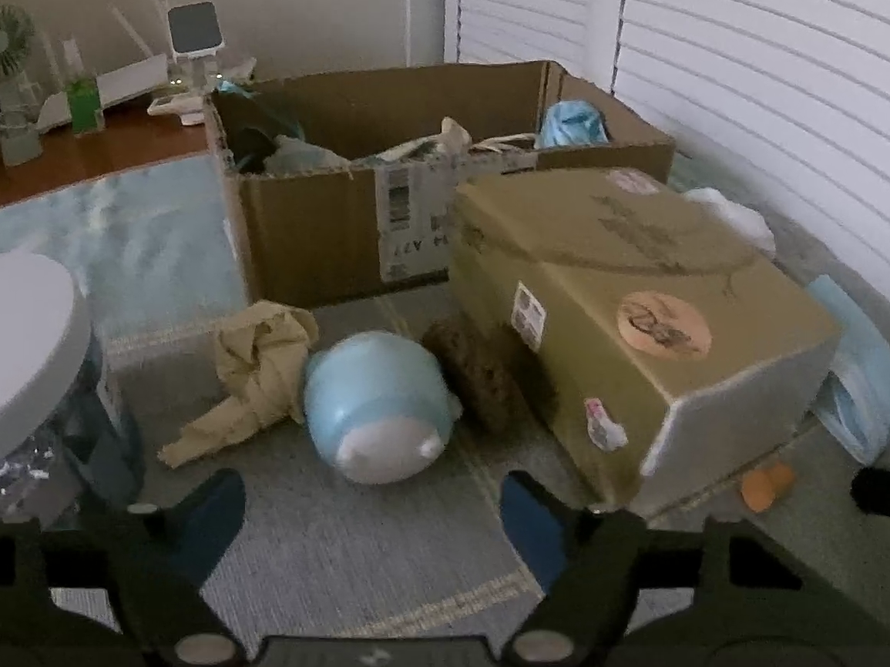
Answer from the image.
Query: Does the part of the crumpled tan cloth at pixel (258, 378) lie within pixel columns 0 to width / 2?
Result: yes
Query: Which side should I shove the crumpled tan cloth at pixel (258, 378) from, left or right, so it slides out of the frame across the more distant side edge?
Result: left
